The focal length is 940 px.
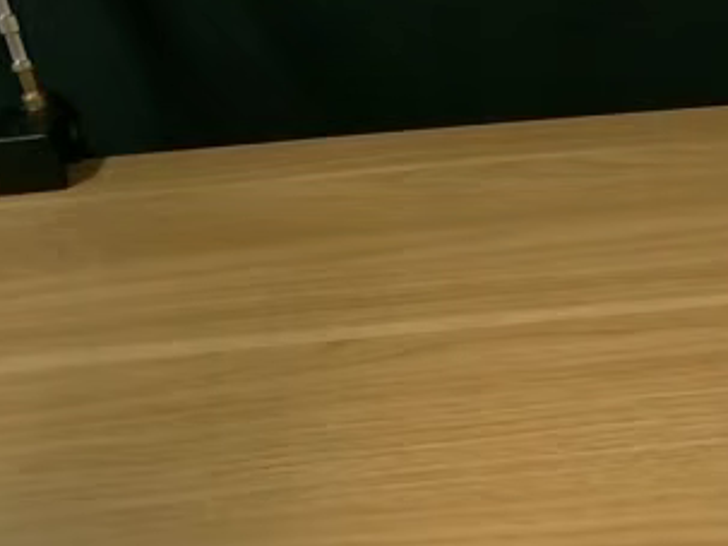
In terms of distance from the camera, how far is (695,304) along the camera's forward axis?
0.41 meters

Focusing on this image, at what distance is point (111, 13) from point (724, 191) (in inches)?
18.13

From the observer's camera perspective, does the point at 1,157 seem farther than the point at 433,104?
No

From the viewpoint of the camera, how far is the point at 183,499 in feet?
1.11

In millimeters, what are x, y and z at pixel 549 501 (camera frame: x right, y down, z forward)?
(64, 79, 313)

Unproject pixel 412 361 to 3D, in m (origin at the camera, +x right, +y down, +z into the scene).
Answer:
(0.021, 0.038, 0.396)

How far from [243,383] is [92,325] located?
3.84 inches

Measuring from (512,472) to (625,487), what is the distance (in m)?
0.04

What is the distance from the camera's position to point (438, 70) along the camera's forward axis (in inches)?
28.13

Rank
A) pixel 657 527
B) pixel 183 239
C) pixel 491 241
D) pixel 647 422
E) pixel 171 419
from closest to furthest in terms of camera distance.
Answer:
pixel 657 527 < pixel 647 422 < pixel 171 419 < pixel 491 241 < pixel 183 239

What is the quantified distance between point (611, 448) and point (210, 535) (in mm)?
146

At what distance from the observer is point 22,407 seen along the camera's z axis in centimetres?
40.1

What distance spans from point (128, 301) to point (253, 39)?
316mm

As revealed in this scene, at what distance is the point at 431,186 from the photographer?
54.5cm

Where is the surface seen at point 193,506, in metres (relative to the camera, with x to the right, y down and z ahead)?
(-0.061, 0.084, 0.334)

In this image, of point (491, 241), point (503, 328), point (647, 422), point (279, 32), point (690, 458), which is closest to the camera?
point (690, 458)

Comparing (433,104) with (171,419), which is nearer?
(171,419)

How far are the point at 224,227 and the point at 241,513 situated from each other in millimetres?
230

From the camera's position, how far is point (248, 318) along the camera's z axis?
1.447ft

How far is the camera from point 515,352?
392 mm

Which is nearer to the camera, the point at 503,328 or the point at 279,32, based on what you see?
the point at 503,328

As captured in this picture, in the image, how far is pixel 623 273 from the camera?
0.44 metres

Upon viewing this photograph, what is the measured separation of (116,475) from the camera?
1.165 ft
